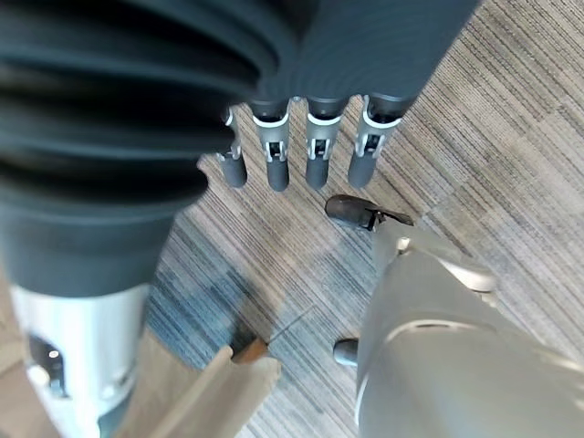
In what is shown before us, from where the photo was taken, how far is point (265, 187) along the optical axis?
695 millimetres

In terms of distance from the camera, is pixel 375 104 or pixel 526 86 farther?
pixel 526 86

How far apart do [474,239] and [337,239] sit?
0.288 metres

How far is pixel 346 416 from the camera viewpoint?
0.716 m

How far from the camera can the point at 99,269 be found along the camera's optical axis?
0.071 meters

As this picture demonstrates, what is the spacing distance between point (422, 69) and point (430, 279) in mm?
222

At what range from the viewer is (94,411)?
109 millimetres

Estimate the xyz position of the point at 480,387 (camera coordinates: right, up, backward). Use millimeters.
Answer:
(100, -76, -142)

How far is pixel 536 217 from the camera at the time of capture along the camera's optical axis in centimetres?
59.4

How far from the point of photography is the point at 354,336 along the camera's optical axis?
2.269 feet

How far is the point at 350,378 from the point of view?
70.5cm

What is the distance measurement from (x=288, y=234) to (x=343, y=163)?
20.7 cm

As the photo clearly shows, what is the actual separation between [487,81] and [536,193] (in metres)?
0.251

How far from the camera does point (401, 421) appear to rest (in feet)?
0.510

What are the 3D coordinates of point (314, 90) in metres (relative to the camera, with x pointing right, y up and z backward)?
(0.011, 0.043, -0.087)

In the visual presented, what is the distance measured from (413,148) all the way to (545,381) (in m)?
0.576

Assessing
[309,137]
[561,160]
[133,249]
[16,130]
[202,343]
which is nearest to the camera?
[16,130]

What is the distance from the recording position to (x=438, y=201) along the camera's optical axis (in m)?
0.627

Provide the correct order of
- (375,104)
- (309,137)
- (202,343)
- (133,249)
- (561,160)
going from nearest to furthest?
(133,249), (375,104), (309,137), (561,160), (202,343)

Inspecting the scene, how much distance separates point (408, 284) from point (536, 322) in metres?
0.574

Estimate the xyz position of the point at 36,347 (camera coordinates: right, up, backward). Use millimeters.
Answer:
(-66, -31, -79)

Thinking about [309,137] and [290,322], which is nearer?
[309,137]
